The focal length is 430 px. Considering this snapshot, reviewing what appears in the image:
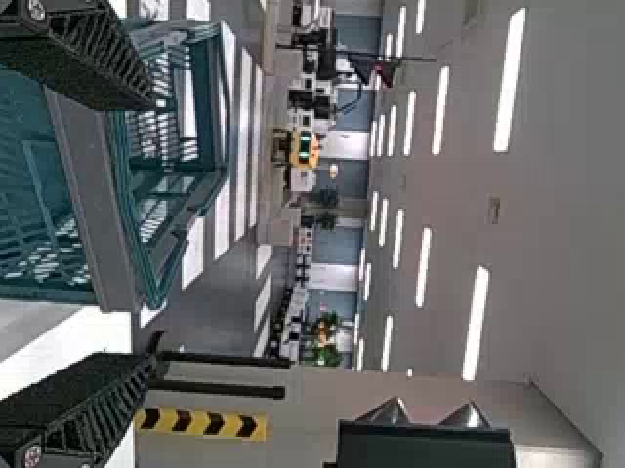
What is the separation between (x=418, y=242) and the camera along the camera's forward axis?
22.923 feet

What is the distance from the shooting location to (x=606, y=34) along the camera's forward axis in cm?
257.7

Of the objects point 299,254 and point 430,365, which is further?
point 299,254

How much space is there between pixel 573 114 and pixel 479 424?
2218 millimetres

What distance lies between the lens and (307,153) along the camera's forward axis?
22.899ft

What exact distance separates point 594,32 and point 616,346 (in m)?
1.969

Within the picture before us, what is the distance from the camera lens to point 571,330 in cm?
272.2

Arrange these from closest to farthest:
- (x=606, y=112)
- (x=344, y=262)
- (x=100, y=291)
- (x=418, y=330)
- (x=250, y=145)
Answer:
(x=100, y=291), (x=606, y=112), (x=250, y=145), (x=418, y=330), (x=344, y=262)

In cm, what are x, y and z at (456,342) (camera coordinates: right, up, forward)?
(165.4, -125.2, 487.5)

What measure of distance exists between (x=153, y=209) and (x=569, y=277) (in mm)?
2999

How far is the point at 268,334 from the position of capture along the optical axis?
9017 mm

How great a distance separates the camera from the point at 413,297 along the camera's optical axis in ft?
23.489

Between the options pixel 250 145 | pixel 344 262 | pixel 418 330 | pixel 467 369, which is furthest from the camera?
pixel 344 262

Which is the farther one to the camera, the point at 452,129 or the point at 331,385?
the point at 452,129

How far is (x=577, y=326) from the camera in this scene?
2663 millimetres

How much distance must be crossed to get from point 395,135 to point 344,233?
2.746m

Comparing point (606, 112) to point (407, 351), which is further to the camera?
point (407, 351)

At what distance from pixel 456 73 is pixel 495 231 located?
2.679 m

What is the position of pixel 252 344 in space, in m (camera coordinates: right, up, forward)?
(-0.968, -1.797, 6.896)

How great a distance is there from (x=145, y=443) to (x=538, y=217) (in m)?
3.132

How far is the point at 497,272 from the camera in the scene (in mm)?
3913

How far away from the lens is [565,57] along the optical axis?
3.015 metres

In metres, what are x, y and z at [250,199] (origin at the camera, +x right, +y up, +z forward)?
(-0.842, 0.469, 5.811)
